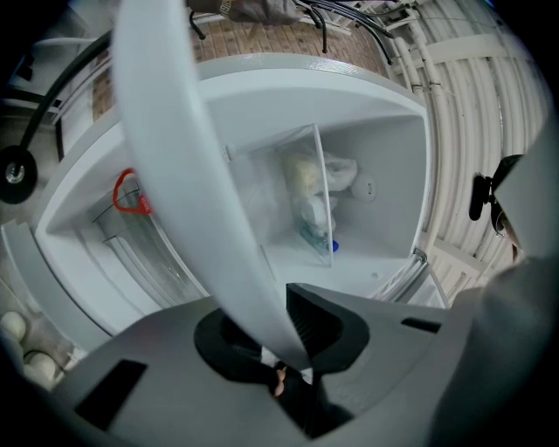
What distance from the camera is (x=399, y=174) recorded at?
0.281m

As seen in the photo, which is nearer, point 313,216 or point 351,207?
point 313,216

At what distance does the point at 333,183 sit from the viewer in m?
0.416

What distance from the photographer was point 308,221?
47.9 centimetres

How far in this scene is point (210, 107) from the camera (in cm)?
9.5

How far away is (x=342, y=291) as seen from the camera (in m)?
0.327

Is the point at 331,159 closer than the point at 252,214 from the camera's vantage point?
Yes

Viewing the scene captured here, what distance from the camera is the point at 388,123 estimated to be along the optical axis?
241mm

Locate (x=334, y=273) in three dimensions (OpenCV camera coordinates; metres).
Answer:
(0.172, 0.164, 0.386)

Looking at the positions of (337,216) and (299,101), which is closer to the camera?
(299,101)

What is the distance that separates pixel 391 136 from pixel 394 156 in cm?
5.5

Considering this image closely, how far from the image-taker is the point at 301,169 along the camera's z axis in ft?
1.297

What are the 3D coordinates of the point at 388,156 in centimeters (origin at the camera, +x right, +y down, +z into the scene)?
(30.4, -18.5, 29.0)

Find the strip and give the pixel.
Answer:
(174, 131)

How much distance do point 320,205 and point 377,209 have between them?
0.209 m

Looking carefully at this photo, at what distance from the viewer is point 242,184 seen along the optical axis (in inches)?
19.59

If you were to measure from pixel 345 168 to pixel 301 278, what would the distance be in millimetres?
383

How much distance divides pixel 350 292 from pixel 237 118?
0.450 m
